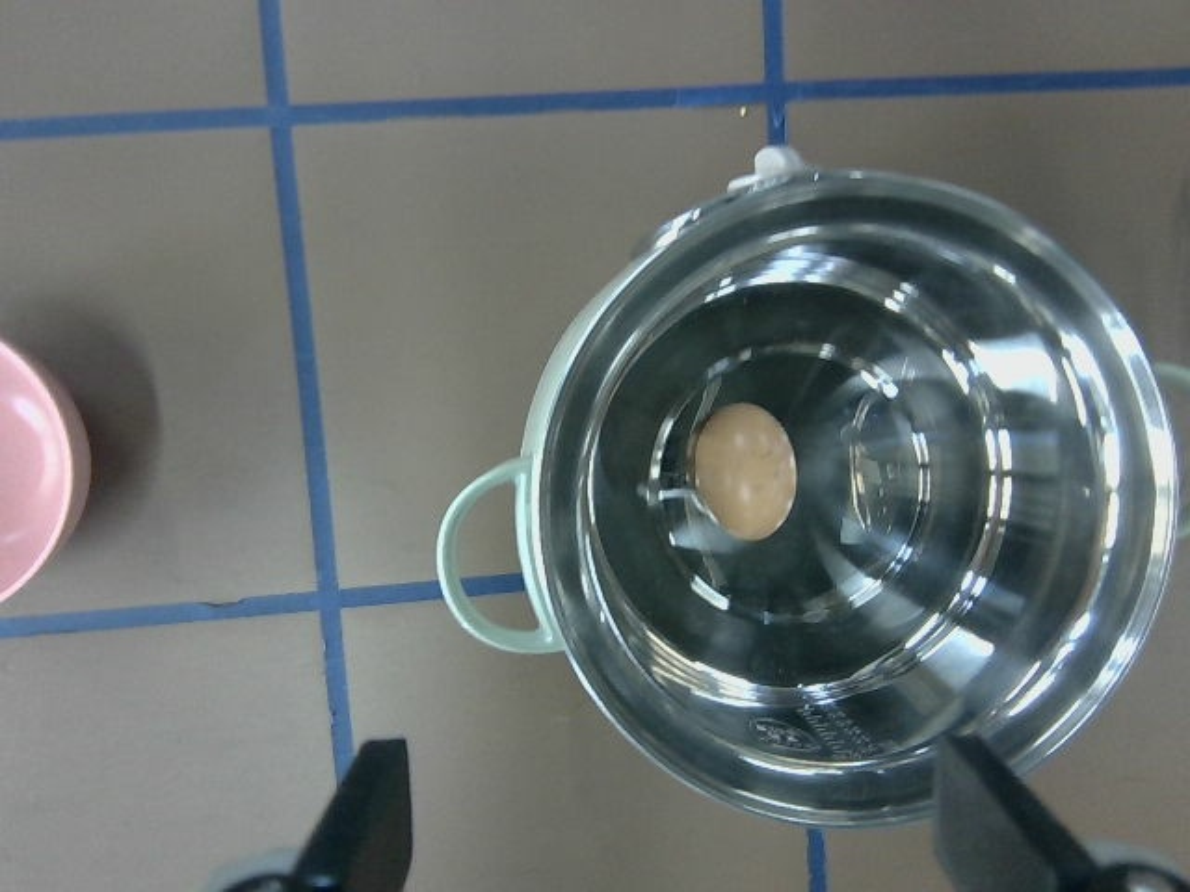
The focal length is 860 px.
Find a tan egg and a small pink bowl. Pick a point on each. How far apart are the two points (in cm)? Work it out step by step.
Tan egg: pixel (746, 465), depth ≈ 38.4 cm
Small pink bowl: pixel (43, 437), depth ≈ 39.9 cm
Difference across the image ≈ 32.4 cm
Depth difference = 39.9 − 38.4 = 1.5 cm
Distance = √(difference across the image² + depth difference²) = √(32.4² + 1.5²) = 32.4 cm
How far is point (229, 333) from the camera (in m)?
0.41
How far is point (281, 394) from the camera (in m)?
0.42
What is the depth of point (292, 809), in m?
0.43
